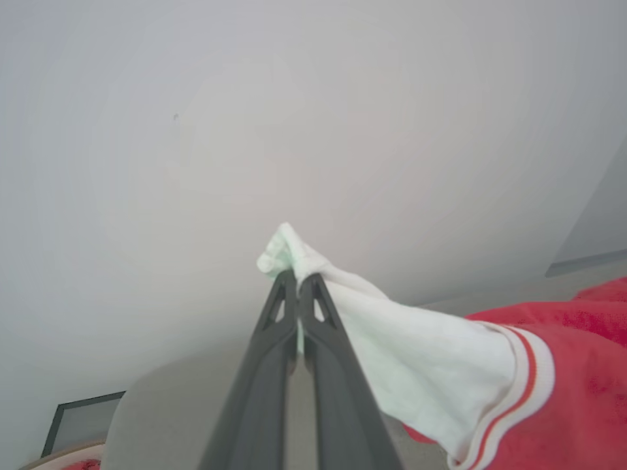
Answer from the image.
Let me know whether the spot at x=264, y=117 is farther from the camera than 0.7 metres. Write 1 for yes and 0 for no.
0
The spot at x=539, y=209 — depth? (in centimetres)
Approximately 60.6 centimetres.
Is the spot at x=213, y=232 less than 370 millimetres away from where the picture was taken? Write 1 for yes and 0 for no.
0
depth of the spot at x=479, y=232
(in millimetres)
623 millimetres.
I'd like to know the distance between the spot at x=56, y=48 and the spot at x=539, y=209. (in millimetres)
About 773 millimetres.
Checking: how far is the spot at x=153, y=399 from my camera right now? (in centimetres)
48.0 centimetres.
